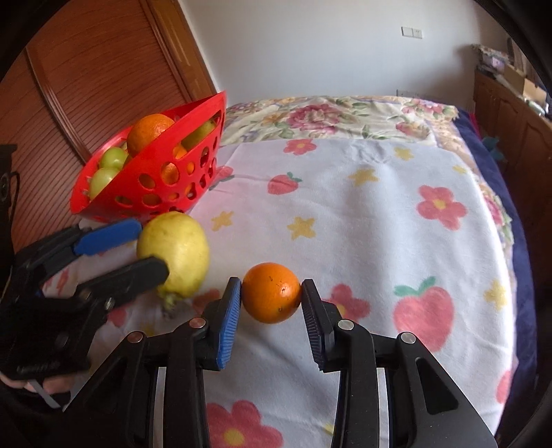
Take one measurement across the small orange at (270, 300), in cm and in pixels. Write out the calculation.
Actual size ≈ 3.4 cm
Endpoints: (269, 324), (272, 262)
Size in the image = √((272 - 269)² + (324 - 262)²) = 62 px
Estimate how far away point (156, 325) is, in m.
0.146
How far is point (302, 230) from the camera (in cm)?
17.1
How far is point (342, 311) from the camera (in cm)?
12.2
